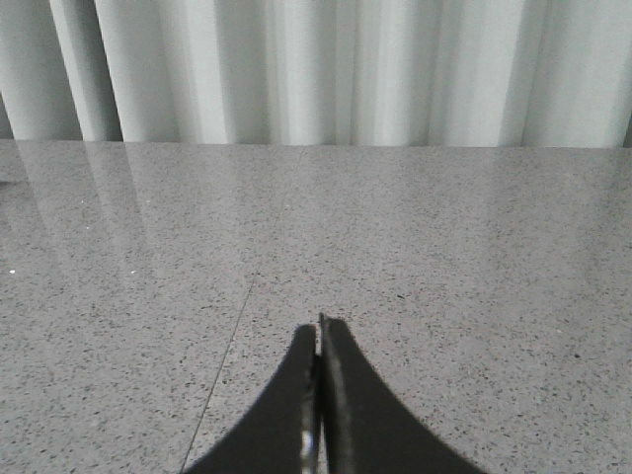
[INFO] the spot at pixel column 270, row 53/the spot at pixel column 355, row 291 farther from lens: the spot at pixel column 270, row 53
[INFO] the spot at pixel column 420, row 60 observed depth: 65.1 cm
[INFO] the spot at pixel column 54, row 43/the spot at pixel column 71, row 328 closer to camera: the spot at pixel column 71, row 328
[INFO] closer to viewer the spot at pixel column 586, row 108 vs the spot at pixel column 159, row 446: the spot at pixel column 159, row 446
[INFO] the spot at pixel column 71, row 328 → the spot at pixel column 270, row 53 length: 46.7 cm
